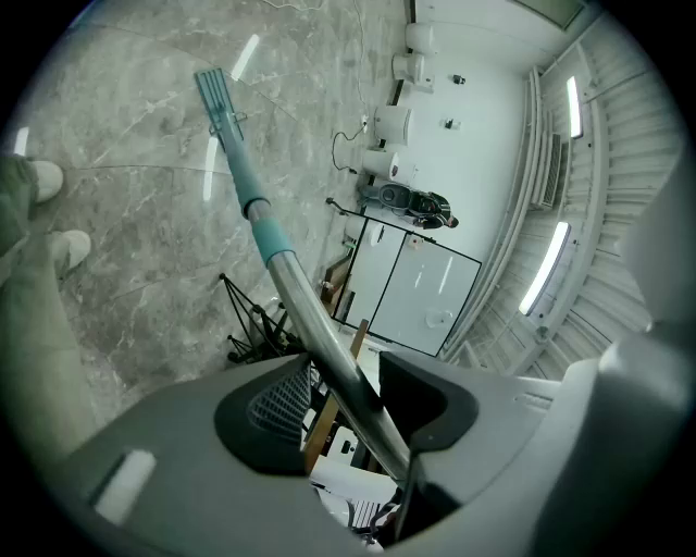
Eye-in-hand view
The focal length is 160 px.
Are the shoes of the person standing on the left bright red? No, they're whitish.
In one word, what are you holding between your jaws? Pole
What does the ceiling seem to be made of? It seems to be made of ribbed metal sheeting.
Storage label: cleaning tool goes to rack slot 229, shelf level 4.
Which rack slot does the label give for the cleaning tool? The label gives rack slot 229 for the cleaning tool.
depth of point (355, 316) 3.54 m.
